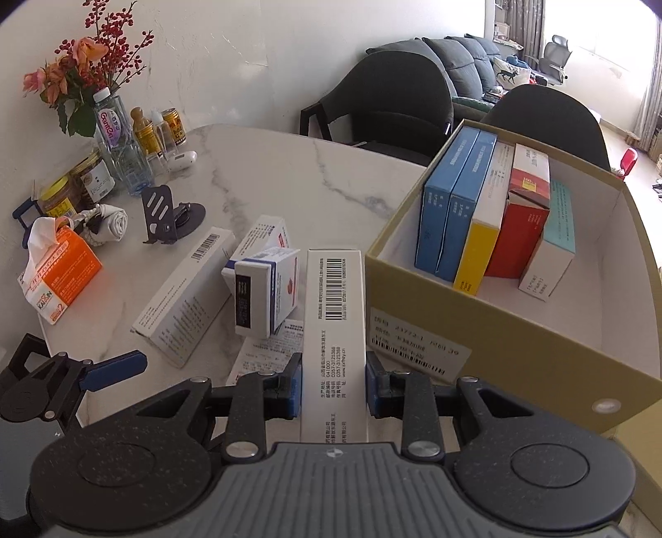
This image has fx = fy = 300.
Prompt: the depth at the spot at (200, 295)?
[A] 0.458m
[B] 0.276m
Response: [B]

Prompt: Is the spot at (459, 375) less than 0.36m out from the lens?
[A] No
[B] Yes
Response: [B]

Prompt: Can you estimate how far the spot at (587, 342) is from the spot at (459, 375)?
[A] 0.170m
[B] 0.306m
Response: [A]

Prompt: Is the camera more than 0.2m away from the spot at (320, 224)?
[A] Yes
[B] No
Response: [A]

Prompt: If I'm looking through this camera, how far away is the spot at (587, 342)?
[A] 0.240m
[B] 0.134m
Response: [A]

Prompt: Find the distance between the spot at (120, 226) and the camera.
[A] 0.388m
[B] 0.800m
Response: [A]

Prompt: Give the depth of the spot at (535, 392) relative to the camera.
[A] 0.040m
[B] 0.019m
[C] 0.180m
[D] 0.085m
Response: [C]

